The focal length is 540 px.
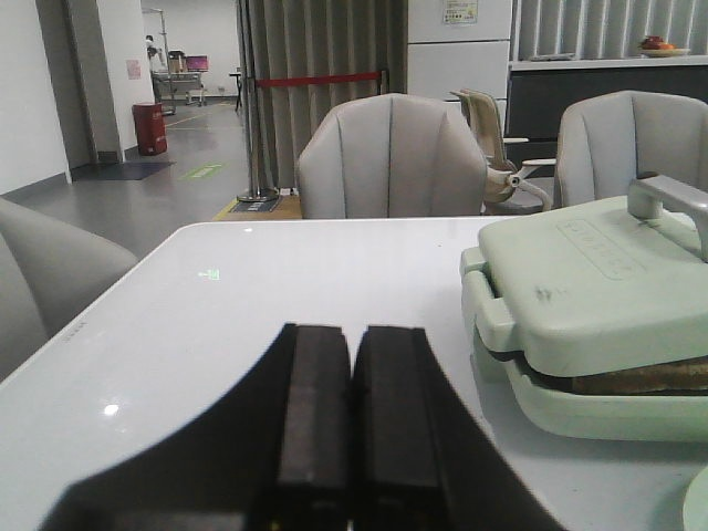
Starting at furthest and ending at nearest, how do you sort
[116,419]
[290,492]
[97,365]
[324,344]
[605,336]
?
1. [97,365]
2. [116,419]
3. [605,336]
4. [324,344]
5. [290,492]

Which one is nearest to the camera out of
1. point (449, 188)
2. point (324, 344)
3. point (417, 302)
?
point (324, 344)

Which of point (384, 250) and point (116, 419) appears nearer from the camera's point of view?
point (116, 419)

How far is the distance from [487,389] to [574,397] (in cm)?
11.3

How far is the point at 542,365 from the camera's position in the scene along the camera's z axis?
34.9 centimetres

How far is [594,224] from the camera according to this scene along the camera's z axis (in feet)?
1.61

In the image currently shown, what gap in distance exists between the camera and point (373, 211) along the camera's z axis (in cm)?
130.0

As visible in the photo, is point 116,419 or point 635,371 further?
point 116,419

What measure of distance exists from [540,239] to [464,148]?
28.54 inches

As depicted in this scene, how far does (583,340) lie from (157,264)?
1.959 feet

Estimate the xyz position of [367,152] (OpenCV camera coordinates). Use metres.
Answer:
(0.031, -0.213, 1.272)

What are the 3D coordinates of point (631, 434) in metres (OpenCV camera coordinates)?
(0.179, 0.123, 0.356)

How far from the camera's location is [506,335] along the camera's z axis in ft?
1.24

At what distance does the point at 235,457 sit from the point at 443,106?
3.938ft

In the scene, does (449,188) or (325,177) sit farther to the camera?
(325,177)

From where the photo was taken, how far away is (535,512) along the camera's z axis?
0.218 feet

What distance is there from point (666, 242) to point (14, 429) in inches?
20.57

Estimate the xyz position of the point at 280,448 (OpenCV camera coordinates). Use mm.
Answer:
(-10, 29, 76)

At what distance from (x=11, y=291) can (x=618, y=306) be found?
62.2cm

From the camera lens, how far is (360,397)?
0.09m

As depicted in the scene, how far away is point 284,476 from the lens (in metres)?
0.07

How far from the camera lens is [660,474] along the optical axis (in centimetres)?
36.2

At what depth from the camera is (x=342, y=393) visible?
3.59 inches
